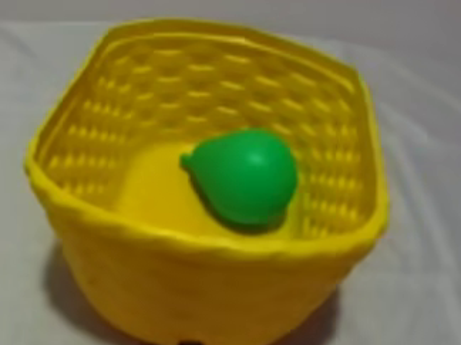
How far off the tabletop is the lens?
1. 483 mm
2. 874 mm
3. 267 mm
3.
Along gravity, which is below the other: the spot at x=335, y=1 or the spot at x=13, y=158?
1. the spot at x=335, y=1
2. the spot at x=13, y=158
2.
